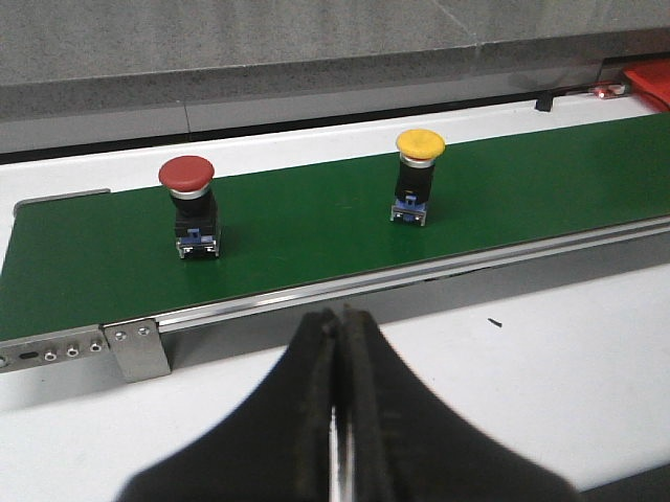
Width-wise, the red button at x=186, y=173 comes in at 1.4 inches.
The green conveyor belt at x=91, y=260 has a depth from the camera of 15.6 inches.
